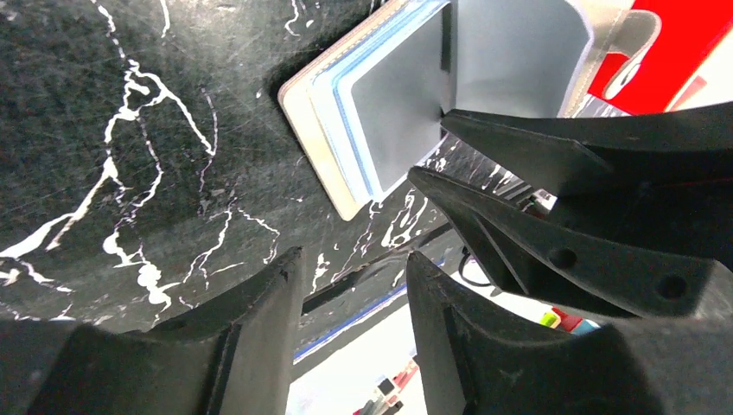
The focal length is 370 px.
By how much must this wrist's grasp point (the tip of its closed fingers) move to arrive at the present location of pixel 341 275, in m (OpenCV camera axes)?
(-0.012, 0.030, 0.131)

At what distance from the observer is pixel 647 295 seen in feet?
0.370

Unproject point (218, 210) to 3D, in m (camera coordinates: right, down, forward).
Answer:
(-0.058, 0.000, 0.153)

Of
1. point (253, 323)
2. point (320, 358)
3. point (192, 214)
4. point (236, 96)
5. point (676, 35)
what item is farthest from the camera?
point (320, 358)

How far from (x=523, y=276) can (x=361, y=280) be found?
170mm

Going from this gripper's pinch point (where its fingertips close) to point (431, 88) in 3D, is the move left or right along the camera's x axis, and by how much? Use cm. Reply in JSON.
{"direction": "right", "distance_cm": 3.6}

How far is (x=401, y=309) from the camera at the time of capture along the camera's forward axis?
0.467 meters

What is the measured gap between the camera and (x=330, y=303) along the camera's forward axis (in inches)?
12.24

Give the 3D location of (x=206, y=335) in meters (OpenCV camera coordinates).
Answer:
(-0.026, 0.021, 0.064)

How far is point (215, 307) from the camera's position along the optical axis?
0.086m

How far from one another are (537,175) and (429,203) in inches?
5.03

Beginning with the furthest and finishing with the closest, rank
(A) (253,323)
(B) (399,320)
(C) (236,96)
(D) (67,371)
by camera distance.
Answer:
(B) (399,320)
(C) (236,96)
(A) (253,323)
(D) (67,371)

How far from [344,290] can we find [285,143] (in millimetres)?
184

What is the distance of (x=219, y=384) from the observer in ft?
0.201

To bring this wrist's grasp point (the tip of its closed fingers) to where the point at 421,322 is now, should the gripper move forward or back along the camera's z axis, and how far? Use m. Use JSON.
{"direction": "back", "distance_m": 0.036}

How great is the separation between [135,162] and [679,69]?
307 mm

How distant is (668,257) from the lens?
4.46 inches

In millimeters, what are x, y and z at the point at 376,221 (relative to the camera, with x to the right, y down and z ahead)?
(11, 7, 258)

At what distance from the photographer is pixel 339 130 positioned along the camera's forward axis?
6.12 inches

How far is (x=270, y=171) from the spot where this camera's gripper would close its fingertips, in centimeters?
5.0

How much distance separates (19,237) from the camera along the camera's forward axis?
108 mm

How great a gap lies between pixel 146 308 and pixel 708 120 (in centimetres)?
22.9

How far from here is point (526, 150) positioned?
6.59 inches

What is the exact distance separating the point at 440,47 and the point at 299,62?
6.3cm

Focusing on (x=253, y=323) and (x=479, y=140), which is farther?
(x=479, y=140)

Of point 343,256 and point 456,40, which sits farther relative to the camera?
point 343,256

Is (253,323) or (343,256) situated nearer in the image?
(253,323)
